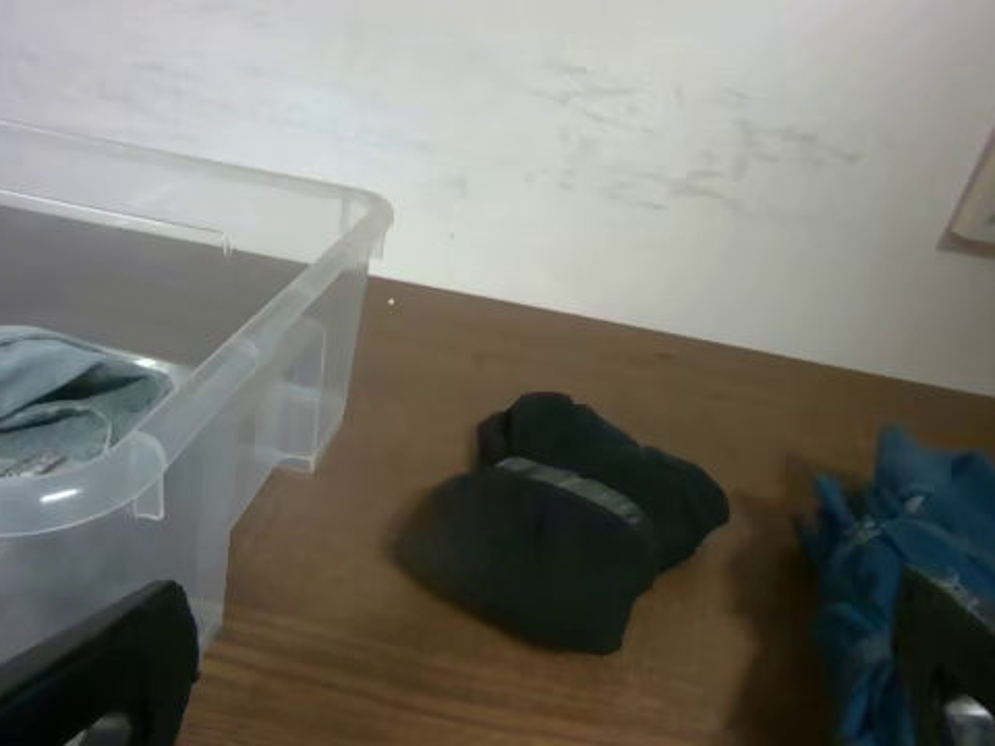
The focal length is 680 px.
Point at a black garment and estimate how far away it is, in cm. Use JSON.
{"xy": [523, 546], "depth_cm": 29.8}
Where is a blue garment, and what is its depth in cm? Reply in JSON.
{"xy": [937, 519], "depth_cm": 34.4}
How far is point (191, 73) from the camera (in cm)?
56.3
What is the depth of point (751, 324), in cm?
63.7
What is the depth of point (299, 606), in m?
0.294
